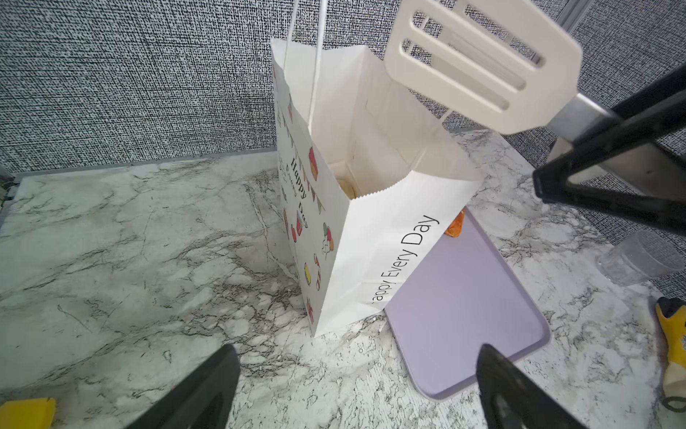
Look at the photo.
Input: Depth to the paper bag at (373, 241), please. [centimeters]
Output: 19.8 centimetres
Input: Could you estimate how far the spot at (134, 353) is from the camera? [centimeters]
Output: 31.0 centimetres
Input: Tell me which of the spot at (624, 373) and the spot at (453, 93) sits nearer to the lens.
Output: the spot at (453, 93)
